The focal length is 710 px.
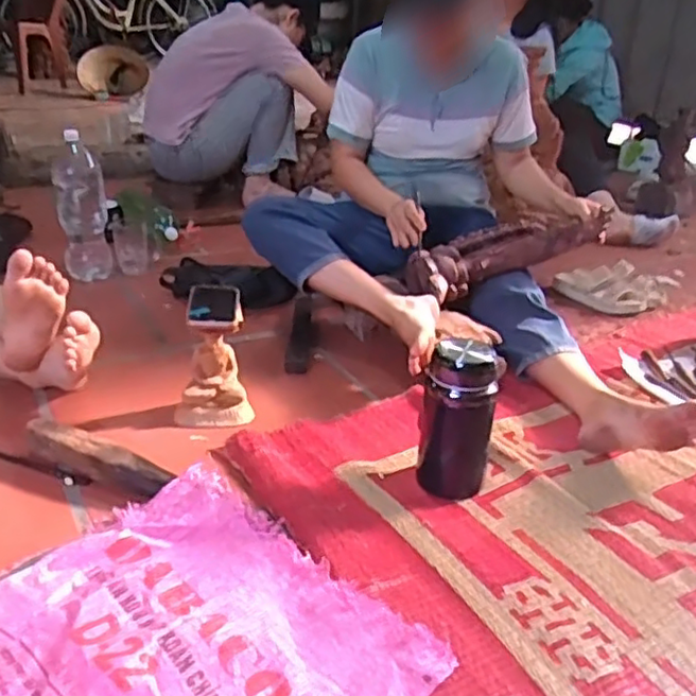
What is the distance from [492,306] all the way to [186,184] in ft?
3.923

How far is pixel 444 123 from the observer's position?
1.535 m

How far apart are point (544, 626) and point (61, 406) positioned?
0.806m

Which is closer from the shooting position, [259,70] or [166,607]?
[166,607]

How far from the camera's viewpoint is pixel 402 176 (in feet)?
5.147

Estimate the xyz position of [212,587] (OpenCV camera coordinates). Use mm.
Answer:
(-155, 274, 816)

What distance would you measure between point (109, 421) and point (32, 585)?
363 mm

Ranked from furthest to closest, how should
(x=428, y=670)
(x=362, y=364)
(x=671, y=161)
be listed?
(x=671, y=161)
(x=362, y=364)
(x=428, y=670)

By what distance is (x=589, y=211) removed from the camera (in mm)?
1425

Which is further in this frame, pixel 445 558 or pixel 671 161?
pixel 671 161

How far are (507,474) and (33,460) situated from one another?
2.252 feet

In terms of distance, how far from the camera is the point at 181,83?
2.061 metres

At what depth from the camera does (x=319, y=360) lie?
4.450ft

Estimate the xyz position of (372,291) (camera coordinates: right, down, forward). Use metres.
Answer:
(0.046, -0.104, 1.305)

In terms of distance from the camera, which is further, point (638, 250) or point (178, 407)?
point (638, 250)

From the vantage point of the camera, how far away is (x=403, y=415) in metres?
1.183

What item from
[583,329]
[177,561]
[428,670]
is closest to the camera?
[428,670]

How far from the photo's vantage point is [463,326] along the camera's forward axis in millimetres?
1302

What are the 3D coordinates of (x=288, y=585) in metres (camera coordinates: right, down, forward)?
(-0.069, 0.275, 0.825)

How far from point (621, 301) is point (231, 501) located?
1.090 metres

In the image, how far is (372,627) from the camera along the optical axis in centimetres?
76.8

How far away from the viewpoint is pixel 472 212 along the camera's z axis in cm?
170.1

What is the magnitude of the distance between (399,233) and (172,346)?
0.486m
